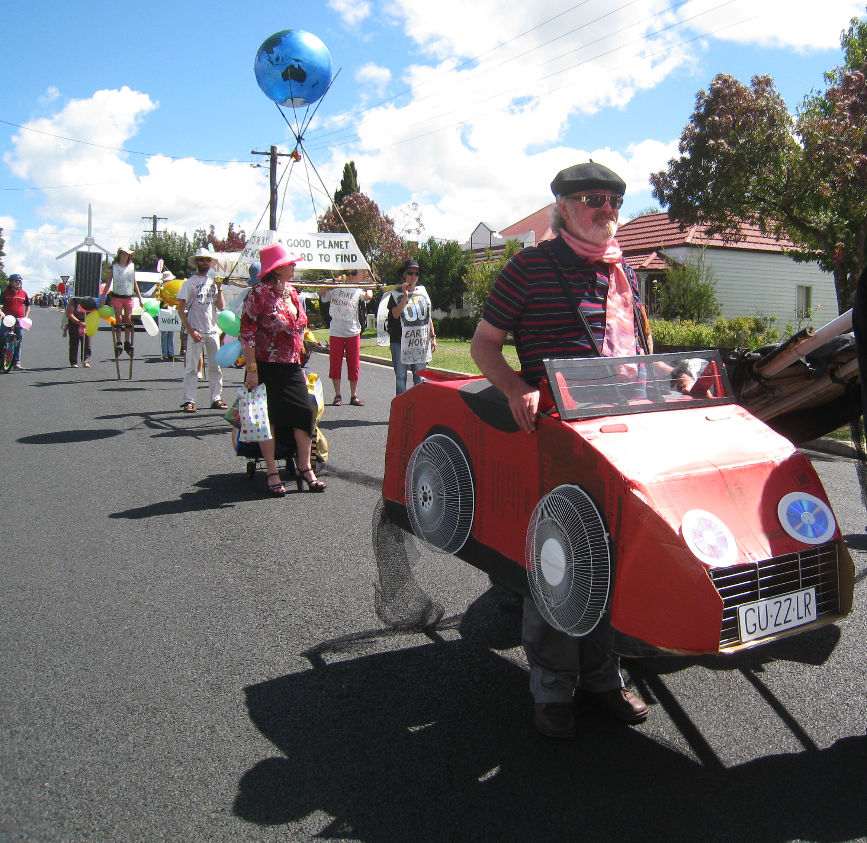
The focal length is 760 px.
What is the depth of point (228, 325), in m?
8.875
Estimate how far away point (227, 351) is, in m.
8.039
